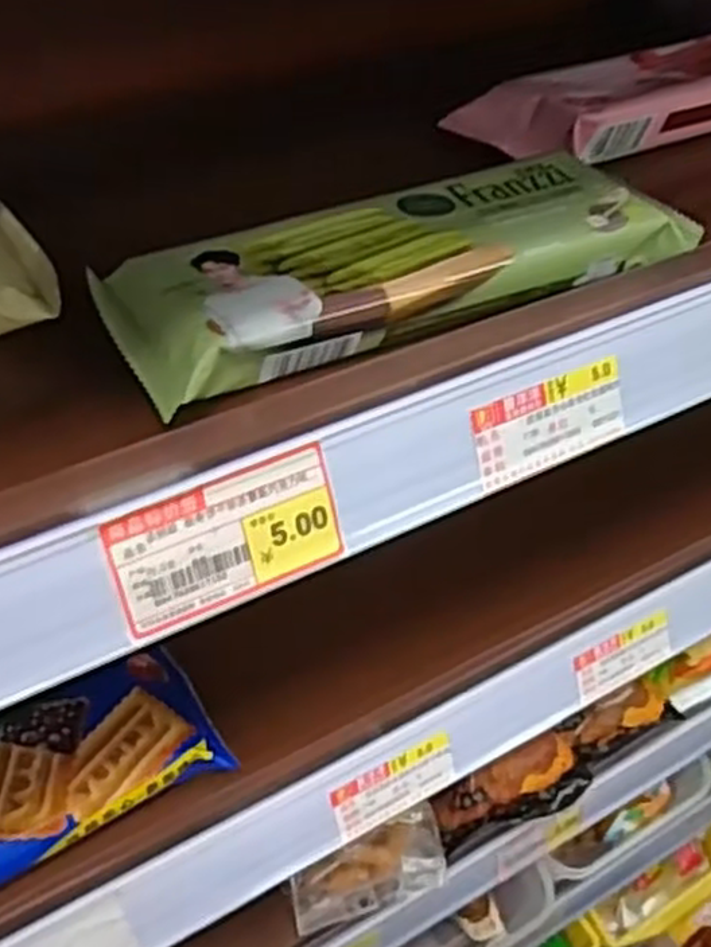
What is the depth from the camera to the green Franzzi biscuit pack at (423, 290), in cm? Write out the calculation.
Edges: (120, 356), (637, 189)
Physical size across the view ≈ 18.7 cm
Size in the image = √((637 − 120)² + (356 − 189)²) = 543 px
Focal length ≈ 960 px
Depth = focal length × physical size ÷ size in the image = 960 × 18.7 ÷ 543 = 33.1 cm
